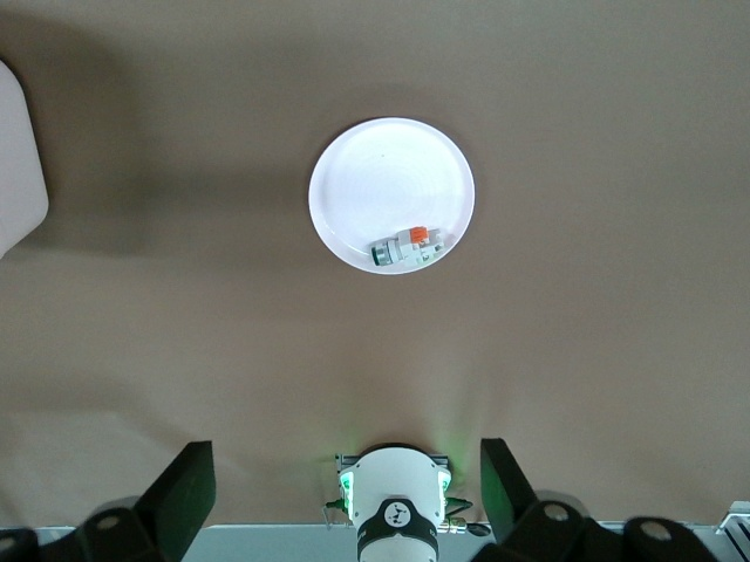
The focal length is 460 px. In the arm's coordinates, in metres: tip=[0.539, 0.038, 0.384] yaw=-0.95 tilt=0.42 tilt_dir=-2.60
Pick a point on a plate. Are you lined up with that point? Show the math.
Plate: at (393, 175)
Spot straight below the gripper: (374, 156)
Error right in the image ~ 0.020 m
Error up in the image ~ -0.020 m
Image right, in the arm's axes = (cos(yaw), sin(yaw)) = (cos(-0.95), sin(-0.95)) = (0.582, -0.813)
Image up, in the arm's axes = (-sin(yaw), cos(yaw)) = (0.813, 0.582)
Move = error right * image right + error up * image up = 0.020 * (0.582, -0.813) + (-0.020) * (0.813, 0.582) = (-0.005, -0.028) m
Target = tip + move = (0.539, 0.038) + (-0.005, -0.028) = (0.534, 0.010) m
Distance to move = sqrt((-0.005)**2 + (-0.028)**2) = 0.028 m
Lined up (within 0.02 m)? 0.028 >= 0.02, so no
